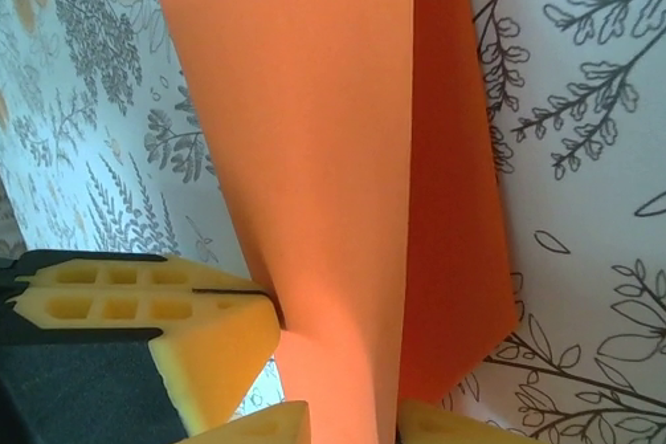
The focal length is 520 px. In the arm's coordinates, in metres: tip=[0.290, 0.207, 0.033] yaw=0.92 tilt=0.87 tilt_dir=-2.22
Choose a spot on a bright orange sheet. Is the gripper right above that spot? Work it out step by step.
Bright orange sheet: pixel (289, 0)
Where the gripper would land: (394, 391)
Gap right in the picture: about -0.029 m
Gap up in the picture: about 0.070 m
Picture right, in the arm's axes = (cos(yaw), sin(yaw)) = (cos(0.92), sin(0.92)) = (0.606, 0.796)
Picture up, in the arm's axes = (-sin(yaw), cos(yaw)) = (-0.796, 0.606)
Move = gap right * picture right + gap up * picture up = -0.029 * (0.606, 0.796) + 0.070 * (-0.796, 0.606) = (-0.073, 0.019) m
New position = tip + move = (0.290, 0.207) + (-0.073, 0.019) = (0.217, 0.226) m
Length of the move = sqrt((-0.073)^2 + 0.019^2) = 0.075 m
Lined up (within 0.02 m)? 0.075 >= 0.02, so no
